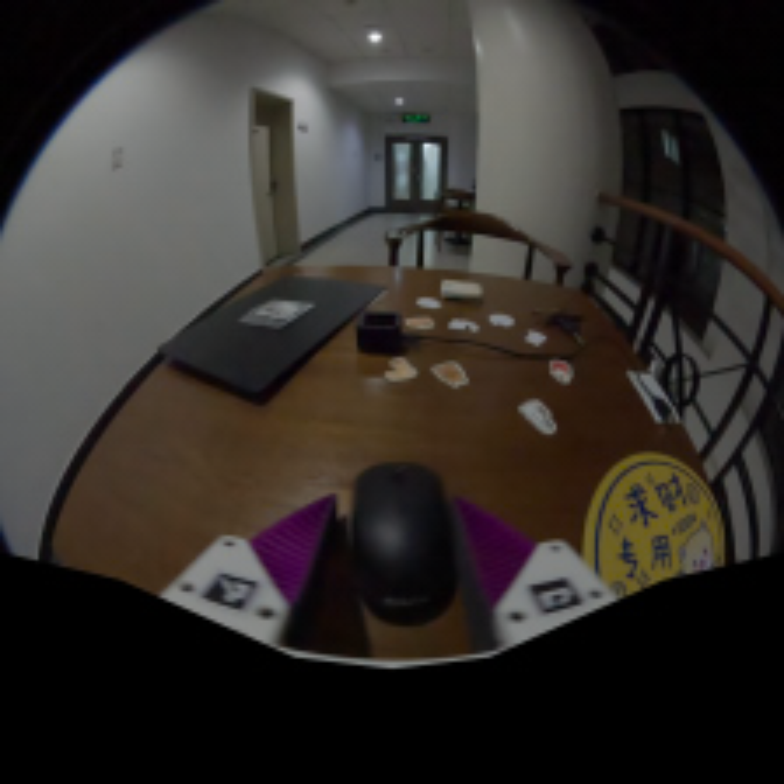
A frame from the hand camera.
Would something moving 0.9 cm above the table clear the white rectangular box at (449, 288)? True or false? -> False.
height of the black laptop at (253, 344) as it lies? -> Roughly 1.9 cm.
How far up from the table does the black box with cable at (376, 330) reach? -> Roughly 3.2 cm.
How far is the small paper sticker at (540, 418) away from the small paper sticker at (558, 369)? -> Roughly 10.0 cm.
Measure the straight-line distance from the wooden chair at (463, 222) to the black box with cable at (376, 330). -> Roughly 106.3 cm.
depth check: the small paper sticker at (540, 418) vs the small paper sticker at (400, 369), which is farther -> The small paper sticker at (400, 369).
